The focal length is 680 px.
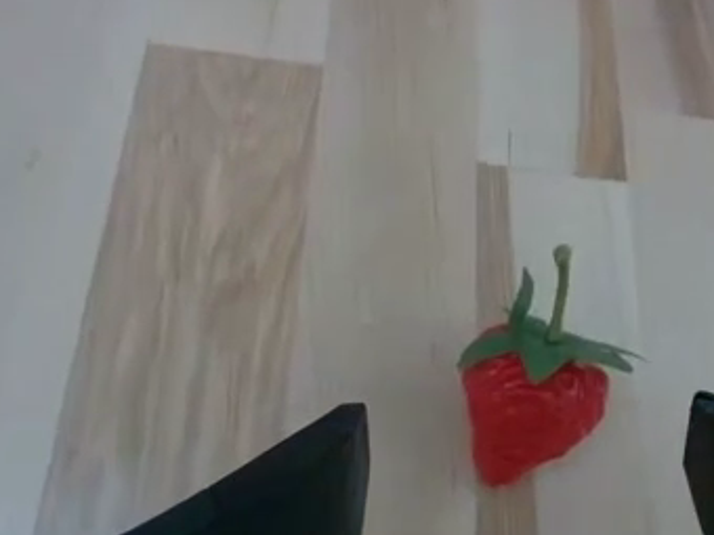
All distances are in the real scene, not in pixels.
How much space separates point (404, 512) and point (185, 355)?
0.200 feet

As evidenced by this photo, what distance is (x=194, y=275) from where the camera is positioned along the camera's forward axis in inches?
6.67

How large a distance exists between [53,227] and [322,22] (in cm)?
9.2

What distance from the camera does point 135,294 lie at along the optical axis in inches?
6.57

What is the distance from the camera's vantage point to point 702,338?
16.9 centimetres

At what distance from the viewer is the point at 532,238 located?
17.9cm

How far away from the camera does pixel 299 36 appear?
0.20m

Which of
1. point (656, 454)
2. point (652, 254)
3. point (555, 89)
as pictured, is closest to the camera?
point (656, 454)

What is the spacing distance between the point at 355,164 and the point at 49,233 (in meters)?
0.07

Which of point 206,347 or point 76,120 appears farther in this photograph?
point 76,120

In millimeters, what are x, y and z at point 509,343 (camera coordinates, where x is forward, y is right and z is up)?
(136, 31, -15)

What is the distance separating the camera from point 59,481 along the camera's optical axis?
0.15 meters

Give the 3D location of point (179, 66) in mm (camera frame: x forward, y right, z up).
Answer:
(194, -46, 53)

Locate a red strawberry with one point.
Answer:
[530,399]

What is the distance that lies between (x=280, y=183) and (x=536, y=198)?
0.225ft

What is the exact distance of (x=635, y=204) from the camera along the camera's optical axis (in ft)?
0.61

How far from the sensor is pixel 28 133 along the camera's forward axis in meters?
0.18

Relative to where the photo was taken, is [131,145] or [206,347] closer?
[206,347]
